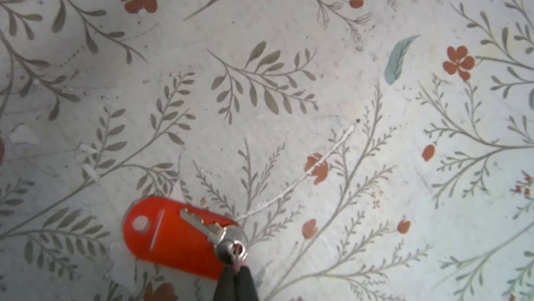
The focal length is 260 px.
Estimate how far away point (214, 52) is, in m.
0.12
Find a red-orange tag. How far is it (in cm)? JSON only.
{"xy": [162, 241], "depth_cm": 10.0}
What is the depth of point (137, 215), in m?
0.10
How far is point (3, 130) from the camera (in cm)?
9.6
